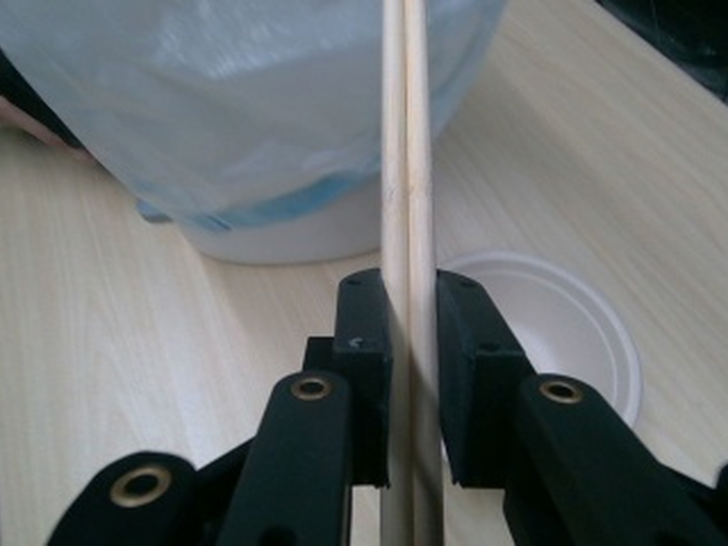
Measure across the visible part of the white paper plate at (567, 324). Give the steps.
Actual size ~ 11.1 cm
Opposite edges: (489, 253), (638, 403)
Size in the image = sqrt((638 - 489)**2 + (403 - 253)**2) = 211 px
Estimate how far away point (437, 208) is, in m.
0.372
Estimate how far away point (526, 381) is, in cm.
7.1
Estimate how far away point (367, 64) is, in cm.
18.7
